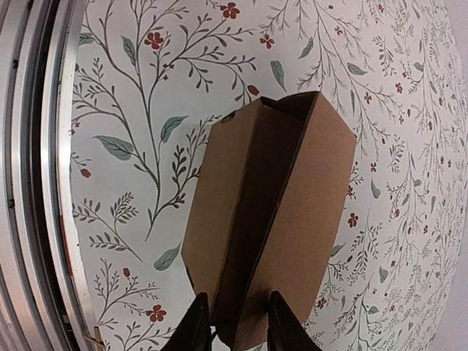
The paper box at (292,197): how do the jaws need to move on all three axes to get there? A rough figure will do. Don't use digits.
twenty-one millimetres right, forty millimetres up, eighteen millimetres forward

Along the approach axis only, how far from the fingertips to the rail at (49,147)? A rough figure will do. Don't use digits.
one hundred three millimetres

Would the jaws have to travel up or down in the wrist-cam image to be aimed directly at the rail at (49,147)?
up

How big is the sideways gap from the hand to the rail at (49,147), and which way? A rough figure will do. Don't use digits.
one hundred fifty-nine millimetres left

